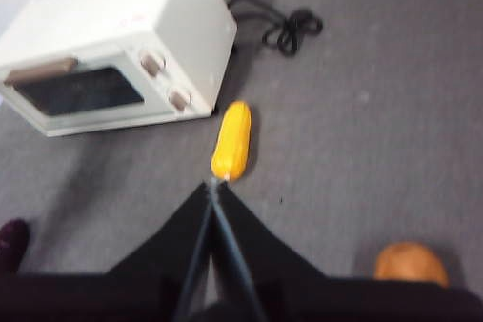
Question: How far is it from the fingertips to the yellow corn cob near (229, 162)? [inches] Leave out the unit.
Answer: 16.7

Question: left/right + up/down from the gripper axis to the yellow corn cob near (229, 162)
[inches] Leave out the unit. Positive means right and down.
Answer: (0.7, 7.6)

